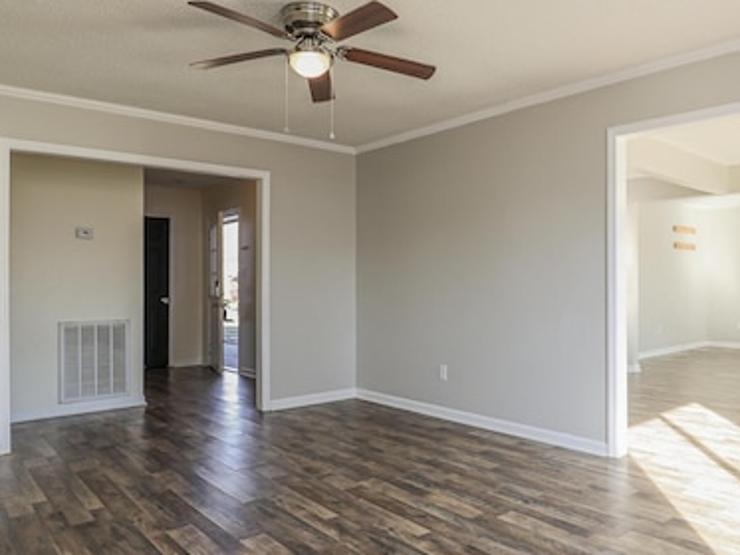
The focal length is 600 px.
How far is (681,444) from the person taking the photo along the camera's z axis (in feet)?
13.6

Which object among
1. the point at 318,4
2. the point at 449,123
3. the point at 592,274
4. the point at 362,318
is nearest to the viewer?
the point at 318,4

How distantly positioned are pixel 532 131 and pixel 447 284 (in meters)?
1.52

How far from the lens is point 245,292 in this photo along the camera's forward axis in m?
7.65

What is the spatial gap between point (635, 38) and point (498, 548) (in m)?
2.81

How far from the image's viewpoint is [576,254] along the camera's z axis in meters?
4.13

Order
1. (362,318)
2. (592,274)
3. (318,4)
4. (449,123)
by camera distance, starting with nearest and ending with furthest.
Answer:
(318,4)
(592,274)
(449,123)
(362,318)

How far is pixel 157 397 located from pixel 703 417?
5.30 m

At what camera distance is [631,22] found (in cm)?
304

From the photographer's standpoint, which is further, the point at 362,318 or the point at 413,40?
the point at 362,318

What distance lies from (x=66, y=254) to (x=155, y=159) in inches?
57.7

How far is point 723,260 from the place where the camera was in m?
10.1

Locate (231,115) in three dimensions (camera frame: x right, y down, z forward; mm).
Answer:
(-1133, -1347, 5114)

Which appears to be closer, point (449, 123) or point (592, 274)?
point (592, 274)

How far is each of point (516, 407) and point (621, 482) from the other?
1.23 meters

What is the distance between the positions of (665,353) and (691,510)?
22.8 feet

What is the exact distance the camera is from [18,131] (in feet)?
14.9

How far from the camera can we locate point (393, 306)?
5.79 meters

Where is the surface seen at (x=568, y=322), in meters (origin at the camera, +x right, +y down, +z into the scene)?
(1.44, 0.32, 4.18)

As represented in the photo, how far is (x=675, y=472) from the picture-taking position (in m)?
3.54

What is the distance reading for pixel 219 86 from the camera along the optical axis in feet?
14.2

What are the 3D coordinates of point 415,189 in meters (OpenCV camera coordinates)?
(0.44, -0.82, 5.55)

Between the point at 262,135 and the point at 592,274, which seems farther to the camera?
the point at 262,135
